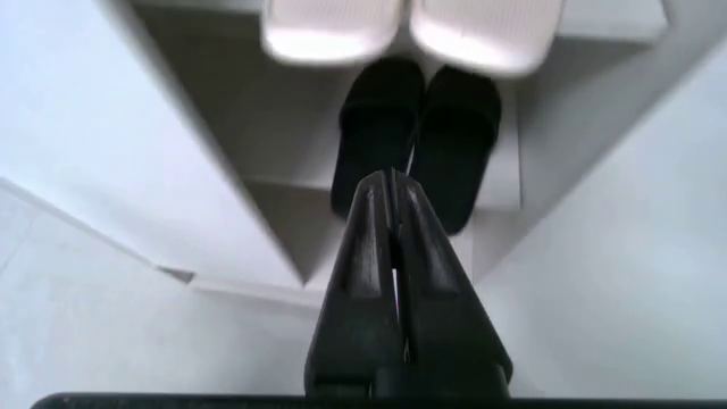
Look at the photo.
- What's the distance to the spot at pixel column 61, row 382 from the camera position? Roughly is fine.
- 26 in
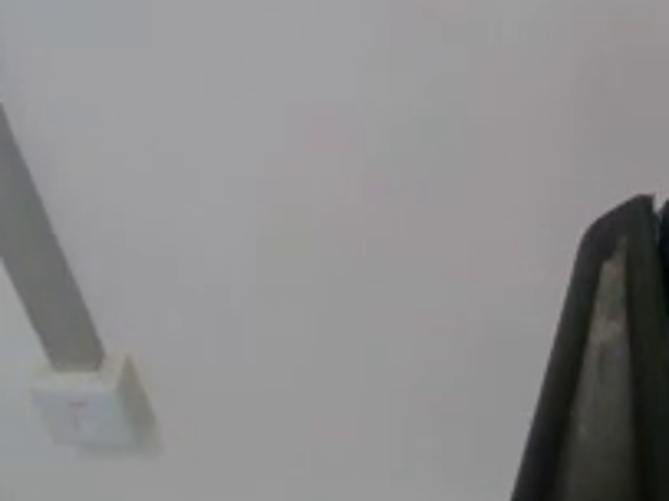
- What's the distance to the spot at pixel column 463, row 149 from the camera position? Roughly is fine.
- 26 in
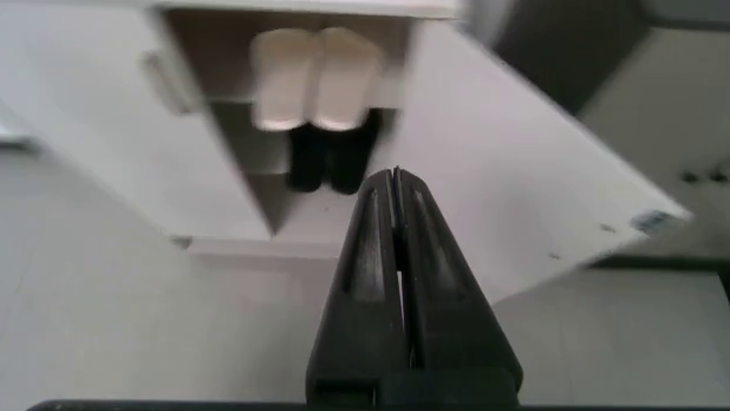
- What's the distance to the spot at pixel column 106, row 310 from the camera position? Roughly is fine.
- 37 in
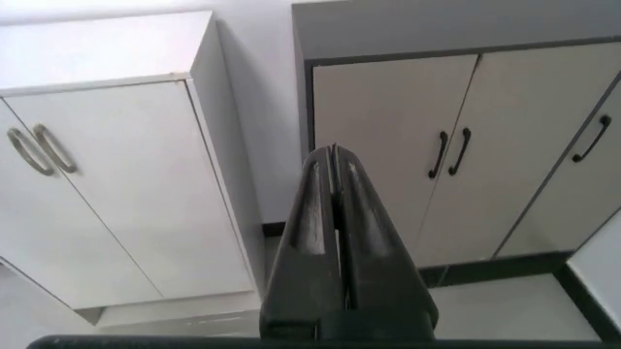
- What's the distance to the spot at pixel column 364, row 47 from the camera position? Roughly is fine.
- 20 in
